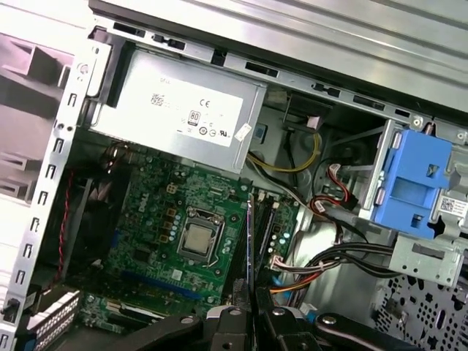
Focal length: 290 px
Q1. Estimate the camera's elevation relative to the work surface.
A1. 39.8 cm

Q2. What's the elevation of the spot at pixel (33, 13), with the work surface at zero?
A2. 0.0 cm

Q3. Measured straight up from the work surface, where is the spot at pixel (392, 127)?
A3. 16.3 cm

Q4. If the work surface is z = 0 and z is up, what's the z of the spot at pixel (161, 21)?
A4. 16.8 cm

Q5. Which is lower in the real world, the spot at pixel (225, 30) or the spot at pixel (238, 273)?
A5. The spot at pixel (238, 273)

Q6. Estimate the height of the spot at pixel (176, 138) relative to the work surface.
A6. 15.3 cm

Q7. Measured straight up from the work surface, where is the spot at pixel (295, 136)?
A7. 0.0 cm

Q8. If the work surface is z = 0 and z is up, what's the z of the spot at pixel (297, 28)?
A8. 16.7 cm

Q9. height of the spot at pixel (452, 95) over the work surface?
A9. 16.8 cm

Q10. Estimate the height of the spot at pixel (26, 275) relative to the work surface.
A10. 16.9 cm

